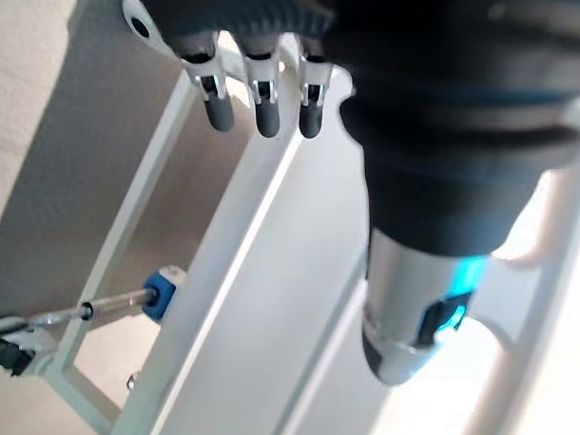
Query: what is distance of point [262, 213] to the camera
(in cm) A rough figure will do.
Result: 30
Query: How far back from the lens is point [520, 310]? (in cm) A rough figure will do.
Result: 22
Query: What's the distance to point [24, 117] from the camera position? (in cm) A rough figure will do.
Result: 47
